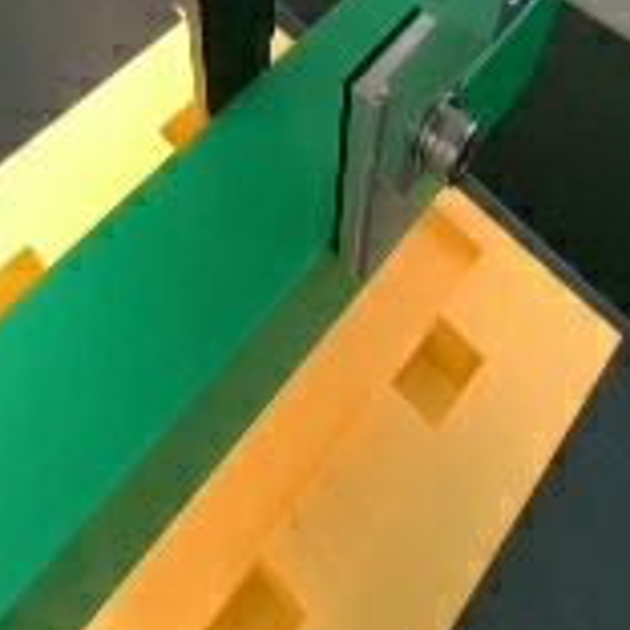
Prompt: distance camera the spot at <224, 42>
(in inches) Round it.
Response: 5 in.

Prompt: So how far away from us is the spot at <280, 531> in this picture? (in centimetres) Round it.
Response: 22 cm.

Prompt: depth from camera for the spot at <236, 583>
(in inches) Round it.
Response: 9 in.

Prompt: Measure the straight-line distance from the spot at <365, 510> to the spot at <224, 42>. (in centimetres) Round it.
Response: 13 cm.

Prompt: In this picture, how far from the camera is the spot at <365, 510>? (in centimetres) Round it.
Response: 22 cm.

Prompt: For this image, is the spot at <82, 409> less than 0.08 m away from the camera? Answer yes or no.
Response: No.

